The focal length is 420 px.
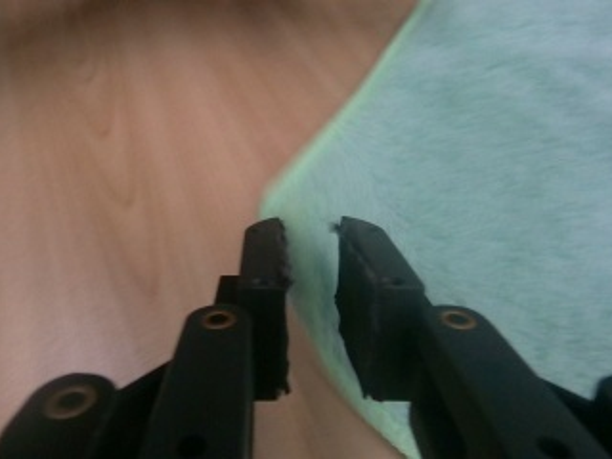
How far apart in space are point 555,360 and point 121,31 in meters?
0.24

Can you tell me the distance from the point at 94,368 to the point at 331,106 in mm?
137

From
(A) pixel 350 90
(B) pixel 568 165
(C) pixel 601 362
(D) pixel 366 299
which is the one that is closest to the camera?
(D) pixel 366 299

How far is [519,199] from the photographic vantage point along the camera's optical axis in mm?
156

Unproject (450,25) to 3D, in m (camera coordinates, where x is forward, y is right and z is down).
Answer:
(0.195, 0.066, -0.094)

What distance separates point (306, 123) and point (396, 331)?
4.69 inches

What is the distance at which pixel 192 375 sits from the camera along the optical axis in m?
0.06

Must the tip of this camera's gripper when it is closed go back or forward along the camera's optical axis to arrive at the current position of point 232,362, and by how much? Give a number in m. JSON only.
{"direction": "back", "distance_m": 0.054}

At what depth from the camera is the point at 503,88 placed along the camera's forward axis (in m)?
0.18

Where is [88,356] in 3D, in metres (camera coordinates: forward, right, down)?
(0.138, -0.075, 0.044)

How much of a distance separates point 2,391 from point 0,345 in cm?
1.7

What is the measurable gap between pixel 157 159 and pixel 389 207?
0.10 metres

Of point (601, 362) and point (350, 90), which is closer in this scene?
point (601, 362)

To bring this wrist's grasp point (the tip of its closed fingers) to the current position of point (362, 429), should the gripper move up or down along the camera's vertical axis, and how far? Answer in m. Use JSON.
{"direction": "down", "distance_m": 0.052}

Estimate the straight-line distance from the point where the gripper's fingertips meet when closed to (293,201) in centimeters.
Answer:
4.8

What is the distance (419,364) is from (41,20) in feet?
0.86

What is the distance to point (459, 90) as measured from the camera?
7.03 inches

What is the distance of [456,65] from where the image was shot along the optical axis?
0.18 meters

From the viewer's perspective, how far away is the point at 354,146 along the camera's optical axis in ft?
0.56

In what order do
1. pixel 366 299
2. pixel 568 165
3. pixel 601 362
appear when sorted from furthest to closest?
pixel 568 165 → pixel 601 362 → pixel 366 299

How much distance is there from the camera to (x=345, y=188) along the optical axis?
6.32 inches

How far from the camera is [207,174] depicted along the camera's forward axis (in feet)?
0.55

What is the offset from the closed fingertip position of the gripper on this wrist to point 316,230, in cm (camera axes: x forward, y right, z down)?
(3.5, 0.3, -0.6)

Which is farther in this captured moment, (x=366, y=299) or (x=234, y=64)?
(x=234, y=64)

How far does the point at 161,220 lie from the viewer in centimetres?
16.0

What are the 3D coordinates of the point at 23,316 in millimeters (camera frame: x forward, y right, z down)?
(146, -105, 32)
